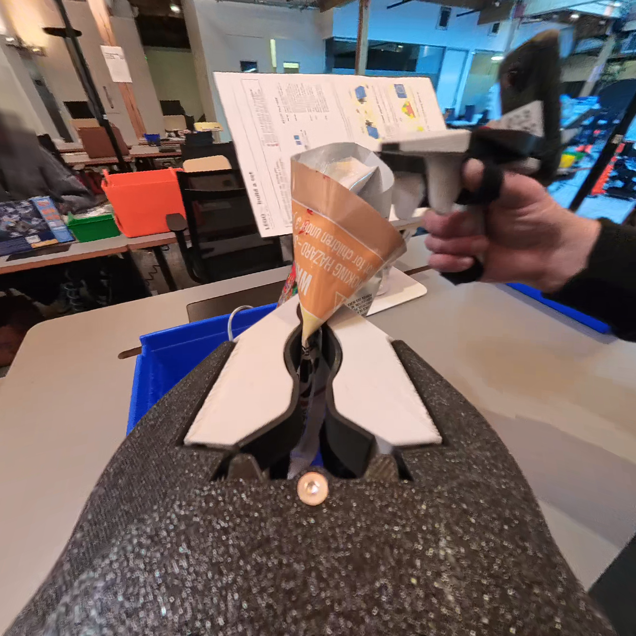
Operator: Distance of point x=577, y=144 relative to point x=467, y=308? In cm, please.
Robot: 628.5 centimeters
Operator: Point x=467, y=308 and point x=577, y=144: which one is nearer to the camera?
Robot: point x=467, y=308
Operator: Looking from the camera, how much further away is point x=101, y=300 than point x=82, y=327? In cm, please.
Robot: 139.0 centimeters
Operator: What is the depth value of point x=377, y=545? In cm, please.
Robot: 4.4 centimeters
